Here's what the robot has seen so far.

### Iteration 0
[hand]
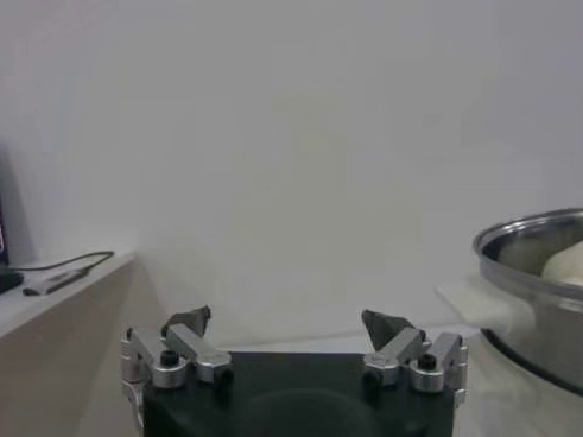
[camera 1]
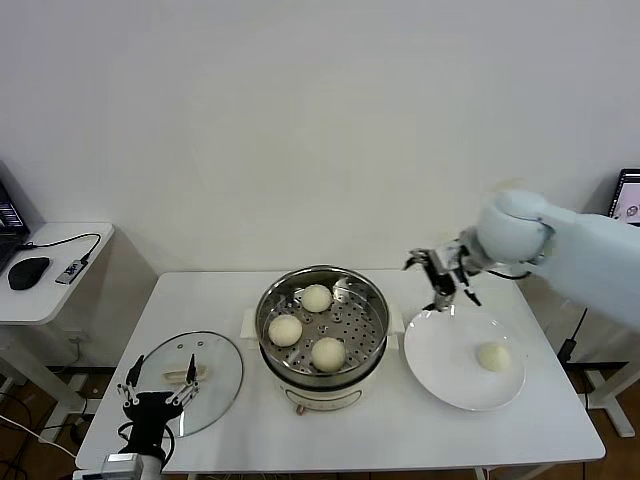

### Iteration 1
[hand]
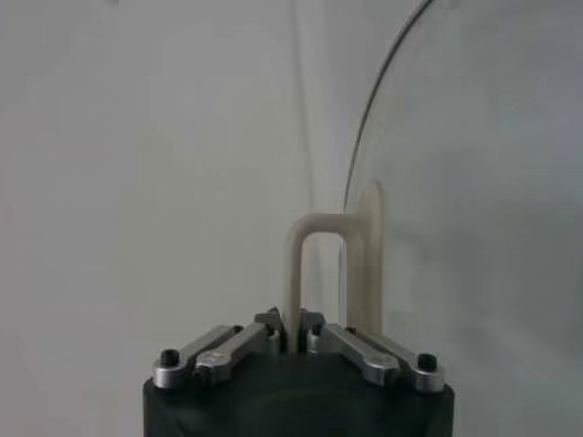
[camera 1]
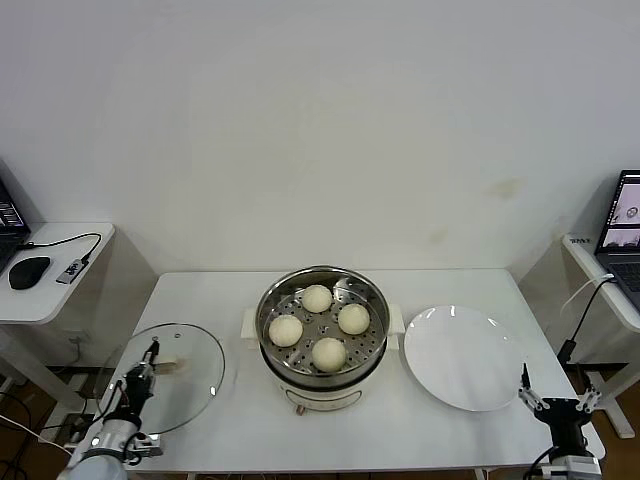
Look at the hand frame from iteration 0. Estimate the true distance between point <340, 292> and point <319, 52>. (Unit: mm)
408 mm
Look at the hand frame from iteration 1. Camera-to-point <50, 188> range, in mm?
545 mm
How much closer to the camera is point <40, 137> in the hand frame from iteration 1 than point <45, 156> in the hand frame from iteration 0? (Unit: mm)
158 mm
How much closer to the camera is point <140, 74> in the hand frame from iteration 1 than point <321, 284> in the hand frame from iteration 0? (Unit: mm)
143 mm
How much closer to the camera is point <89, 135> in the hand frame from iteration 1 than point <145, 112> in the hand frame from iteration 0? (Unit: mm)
129 mm
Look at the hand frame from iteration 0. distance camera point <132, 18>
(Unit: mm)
658 mm
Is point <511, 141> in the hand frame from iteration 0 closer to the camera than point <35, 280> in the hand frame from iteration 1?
nope
